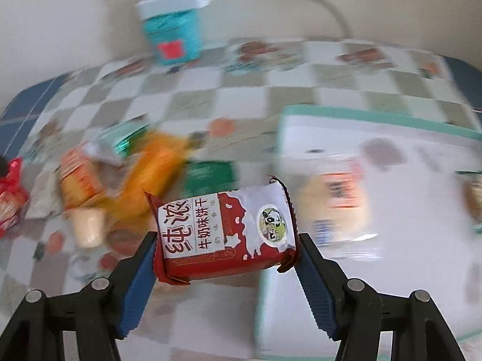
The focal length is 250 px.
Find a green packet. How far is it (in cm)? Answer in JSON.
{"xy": [206, 176], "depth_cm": 22.0}
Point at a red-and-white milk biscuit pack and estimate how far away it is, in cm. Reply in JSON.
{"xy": [233, 232], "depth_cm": 10.2}
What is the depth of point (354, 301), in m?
0.065
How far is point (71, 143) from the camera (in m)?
0.322
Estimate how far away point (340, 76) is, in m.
0.306
